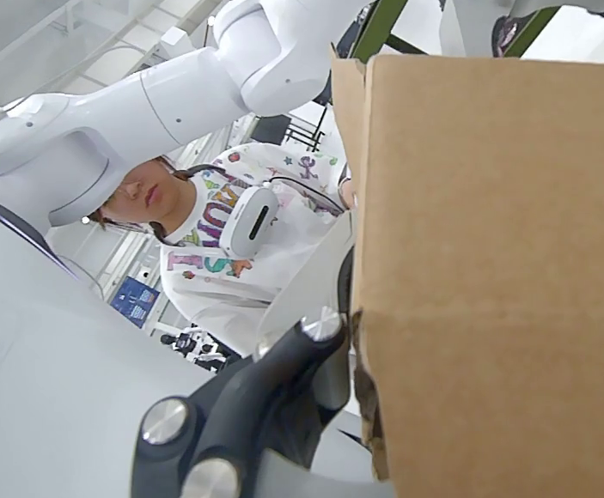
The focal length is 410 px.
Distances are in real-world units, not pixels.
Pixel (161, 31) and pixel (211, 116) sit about 644.5 centimetres from each other.
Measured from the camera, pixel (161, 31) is 590.2 centimetres away.
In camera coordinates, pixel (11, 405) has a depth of 35.3 centimetres.
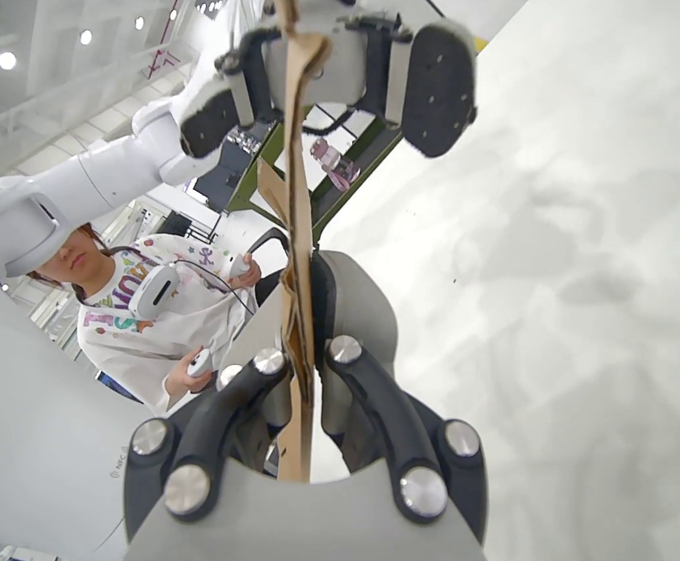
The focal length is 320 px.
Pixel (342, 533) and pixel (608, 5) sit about 50.5 centimetres from each other.
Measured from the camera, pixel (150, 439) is 6.9 centimetres away.
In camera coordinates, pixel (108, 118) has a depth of 521.3 centimetres.
